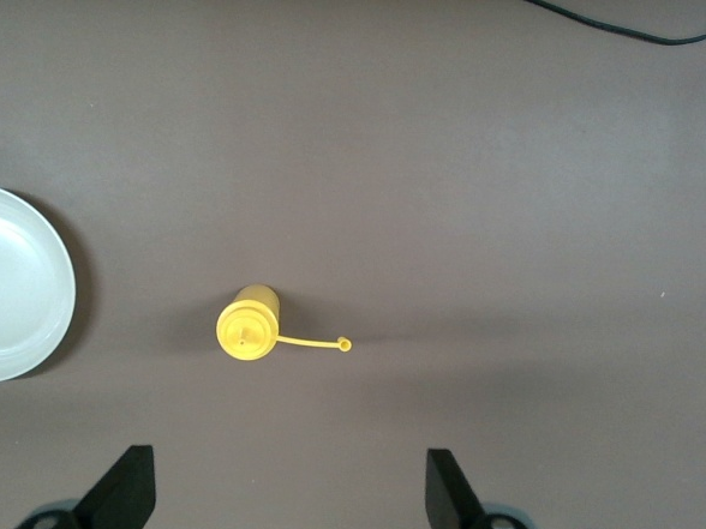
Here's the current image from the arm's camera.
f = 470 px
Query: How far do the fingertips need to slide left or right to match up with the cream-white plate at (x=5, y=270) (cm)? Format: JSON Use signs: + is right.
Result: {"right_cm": -31.1}
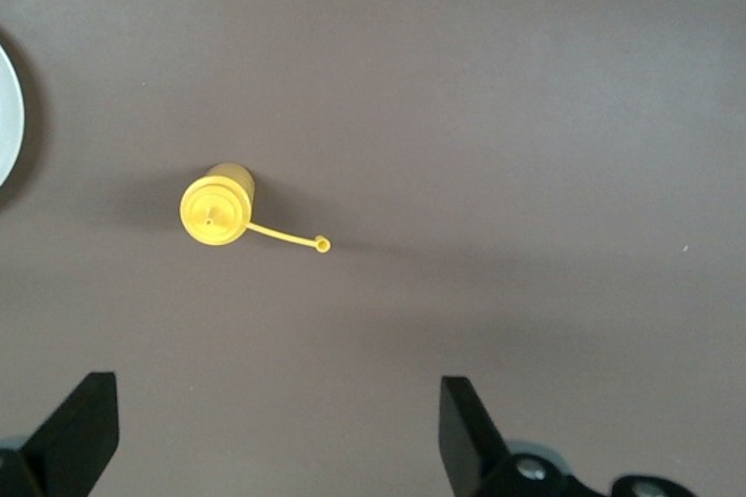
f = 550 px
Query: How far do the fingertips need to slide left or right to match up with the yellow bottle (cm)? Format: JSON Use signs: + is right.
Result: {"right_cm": -5.4}
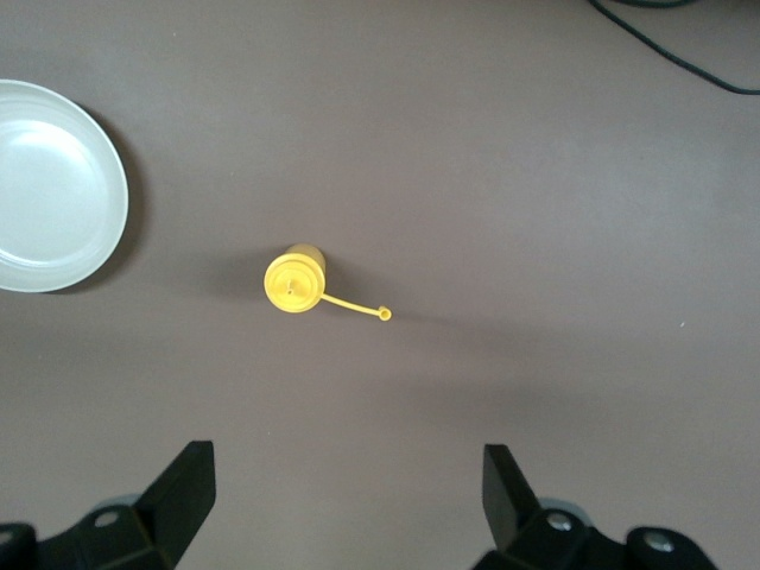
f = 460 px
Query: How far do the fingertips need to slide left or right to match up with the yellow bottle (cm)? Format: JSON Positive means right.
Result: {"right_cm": -5.5}
